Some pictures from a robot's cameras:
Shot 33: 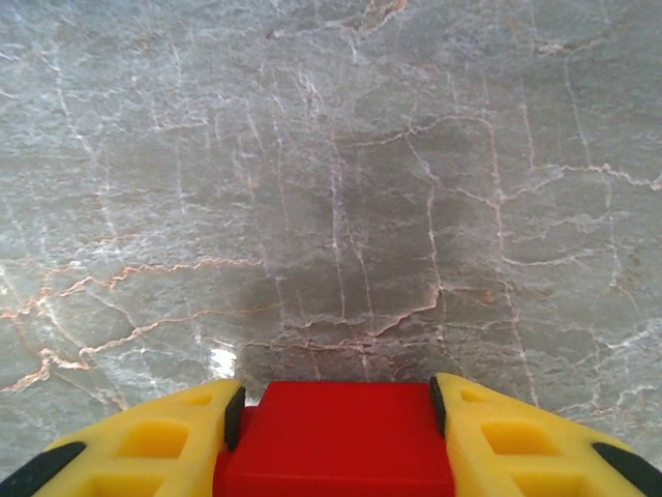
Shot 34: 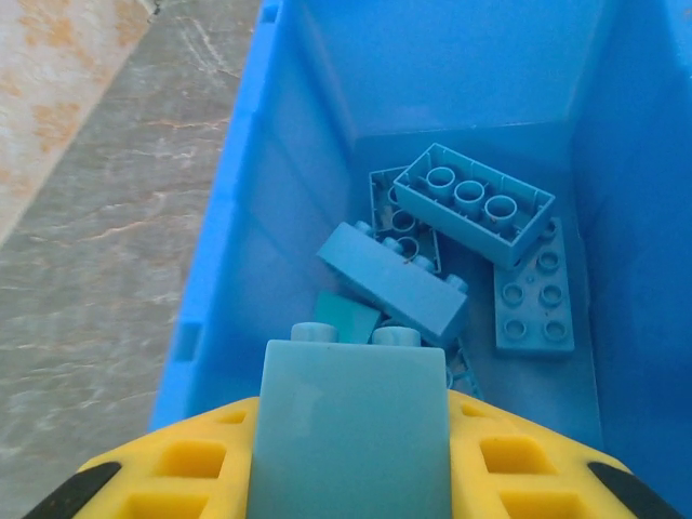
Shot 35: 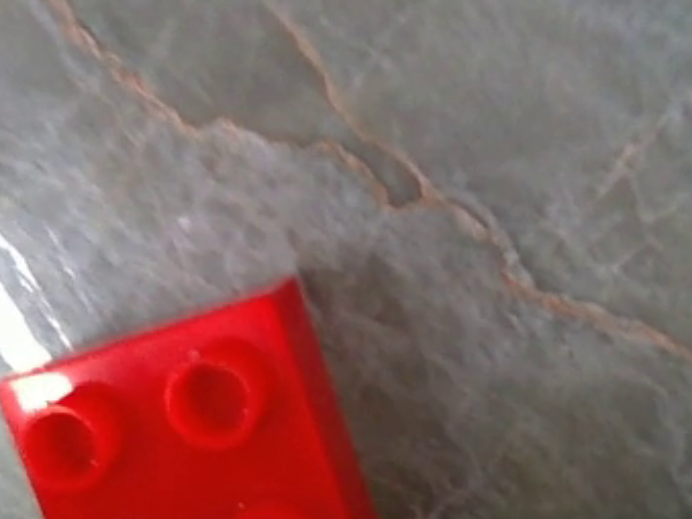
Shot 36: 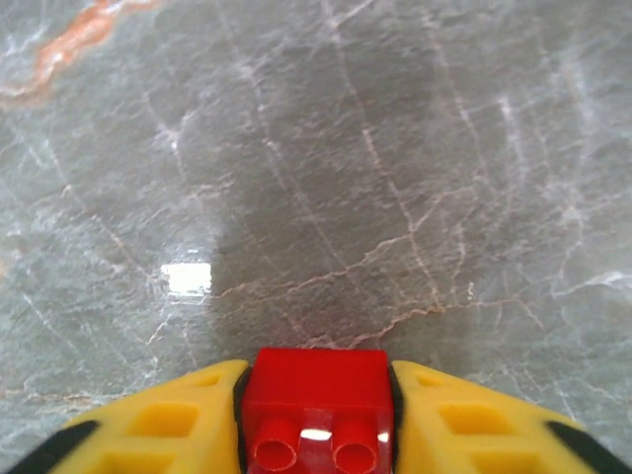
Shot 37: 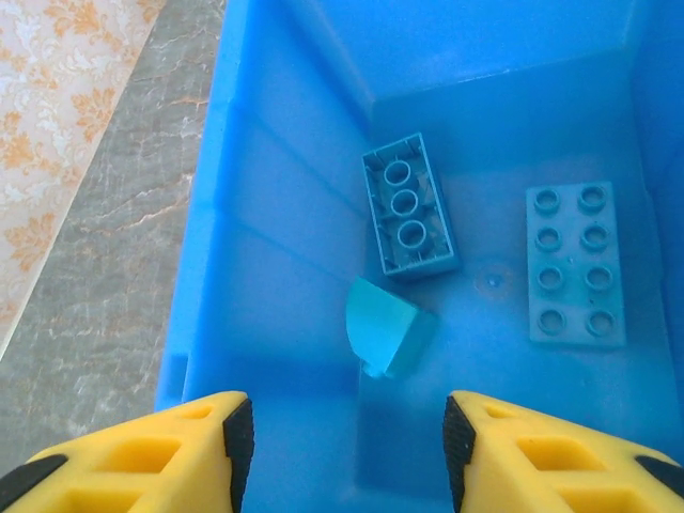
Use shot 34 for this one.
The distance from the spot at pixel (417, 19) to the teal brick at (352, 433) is 7.5 inches.
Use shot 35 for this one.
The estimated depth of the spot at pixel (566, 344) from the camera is 3.7 inches.
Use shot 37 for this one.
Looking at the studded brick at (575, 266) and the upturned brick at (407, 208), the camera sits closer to the studded brick.
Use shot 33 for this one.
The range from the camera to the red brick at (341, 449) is 2.9 inches.
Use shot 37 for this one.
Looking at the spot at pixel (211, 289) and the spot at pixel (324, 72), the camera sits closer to the spot at pixel (211, 289).
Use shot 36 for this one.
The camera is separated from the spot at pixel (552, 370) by 3.6 inches.
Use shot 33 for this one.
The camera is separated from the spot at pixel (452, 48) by 3.2 inches.
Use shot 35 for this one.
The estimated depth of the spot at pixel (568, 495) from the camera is 3.8 inches.
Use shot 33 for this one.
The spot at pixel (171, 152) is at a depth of 3.7 inches.
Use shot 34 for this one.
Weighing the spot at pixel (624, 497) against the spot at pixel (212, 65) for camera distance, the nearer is the spot at pixel (624, 497).
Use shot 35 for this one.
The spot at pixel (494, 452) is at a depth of 3.8 inches.
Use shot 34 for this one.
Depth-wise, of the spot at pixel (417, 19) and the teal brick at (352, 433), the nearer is the teal brick at (352, 433).
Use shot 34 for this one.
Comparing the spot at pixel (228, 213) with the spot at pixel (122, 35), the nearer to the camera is the spot at pixel (228, 213).
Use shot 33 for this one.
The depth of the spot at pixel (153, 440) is 2.8 inches.
